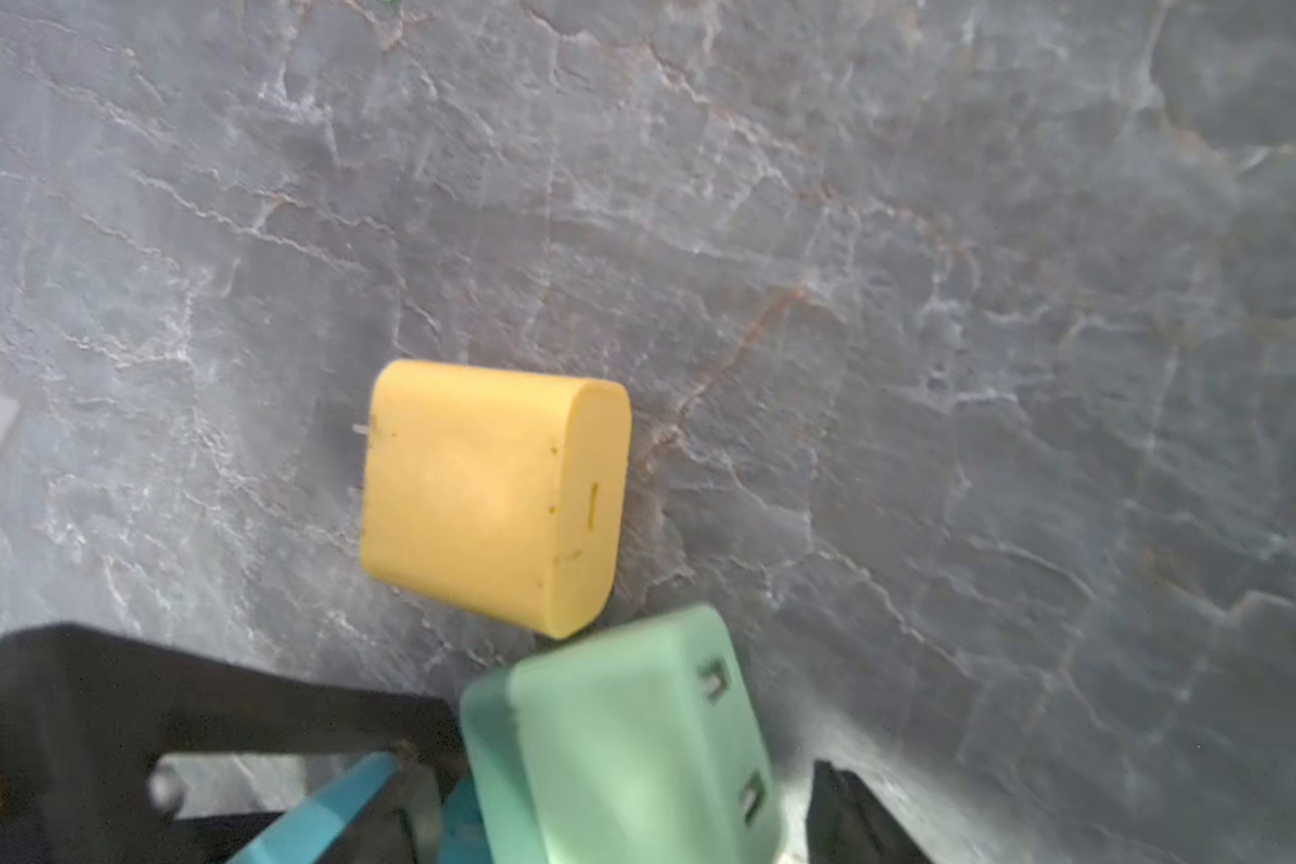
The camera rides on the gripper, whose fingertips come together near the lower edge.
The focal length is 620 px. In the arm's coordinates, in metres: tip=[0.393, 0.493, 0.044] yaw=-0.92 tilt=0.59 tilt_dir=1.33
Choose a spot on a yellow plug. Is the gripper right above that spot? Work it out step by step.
Yellow plug: pixel (493, 497)
Spot straight below the gripper: (661, 755)
Offset right in the image ≈ -0.020 m
Offset up in the image ≈ 0.046 m
Image right, in the arm's axes = (cos(yaw), sin(yaw)) = (cos(-0.92), sin(-0.92)) = (0.606, -0.796)
Image up, in the arm's axes = (-sin(yaw), cos(yaw)) = (0.796, 0.606)
Move = offset right · image right + offset up · image up = -0.020 · (0.606, -0.796) + 0.046 · (0.796, 0.606) = (0.024, 0.044) m
Target = tip + move = (0.393, 0.493) + (0.024, 0.044) = (0.417, 0.537) m
Length of the move = √(0.024² + 0.044²) = 0.050 m
Lined up (within 0.02 m)? 0.050 ≥ 0.02, so no
